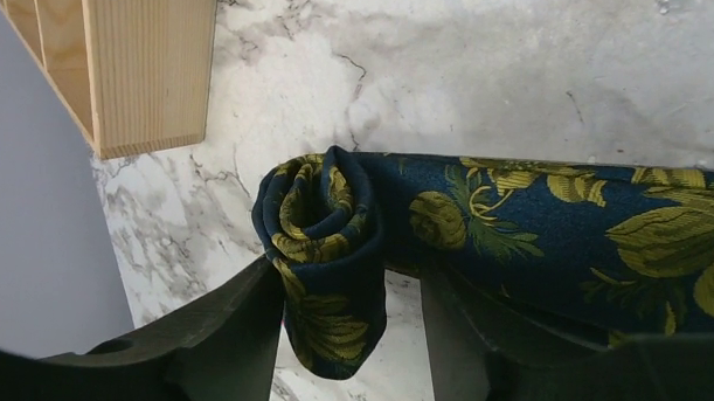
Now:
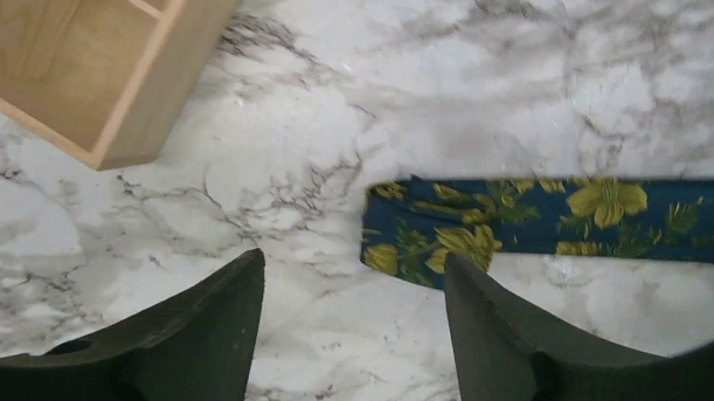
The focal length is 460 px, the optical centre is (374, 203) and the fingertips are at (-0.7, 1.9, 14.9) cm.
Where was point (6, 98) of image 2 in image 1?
[63, 91]
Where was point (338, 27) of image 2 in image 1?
out of view
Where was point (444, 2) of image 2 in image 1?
out of view
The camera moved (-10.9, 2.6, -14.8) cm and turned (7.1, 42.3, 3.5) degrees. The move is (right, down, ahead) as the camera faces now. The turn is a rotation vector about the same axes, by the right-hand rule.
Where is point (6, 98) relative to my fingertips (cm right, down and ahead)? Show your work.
In image 1: (63, 91)
Lens distortion: small
Corrected for the turn = (63, 91) rotated by (-7.1, -42.3, -3.5) degrees = (-1458, 50)
Shift in x = -1458 - 6 = -1464 px
Pixels from centre = -1458 - 374 = -1832 px
Depth = (focal length * move right - pixels from centre * move ahead) / shift = (460 * (-10.9) - (-1832) * (-14.8)) / (-1464) = (-5014 - 27113.6) / (-1464) = -32127.6 / (-1464) = 21.9 cm
Right of the camera: about -17.8 cm
Down from the camera: about -5.1 cm
Offset = (right, down, depth) - fingertips = (-17.8, -5.1, 21.9) - (-0.7, 1.9, 14.9) = (-17.1, -7.0, 7.0) cm
Would the fingertips close on that exact spot? no
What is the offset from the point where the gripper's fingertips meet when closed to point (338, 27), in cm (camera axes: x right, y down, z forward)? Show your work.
In image 1: out of view, so can't triangulate
Depth: about 25.5 cm
Right of the camera = (x - centre x) * depth / focal length = (338 - 374) * 25.5 / 460 = -2.0 cm
Down from the camera = (y - centre y) * depth / focal length = (27 - 203) * 25.5 / 460 = -9.8 cm
Offset = (right, down, depth) - fingertips = (-2.0, -9.8, 25.5) - (-0.7, 1.9, 14.9) = (-1.3, -11.7, 10.6) cm
Would the fingertips close on that exact spot? no
